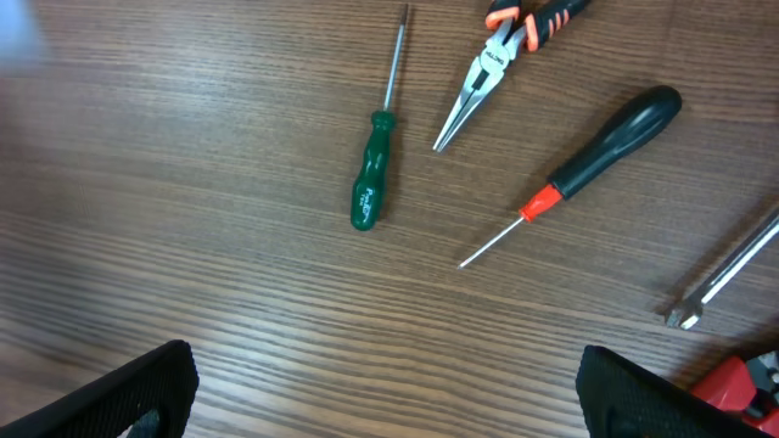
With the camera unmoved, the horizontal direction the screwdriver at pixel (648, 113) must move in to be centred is left.
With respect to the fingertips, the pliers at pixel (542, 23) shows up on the right side of the frame.
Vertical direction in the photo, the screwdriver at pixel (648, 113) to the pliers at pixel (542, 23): up.
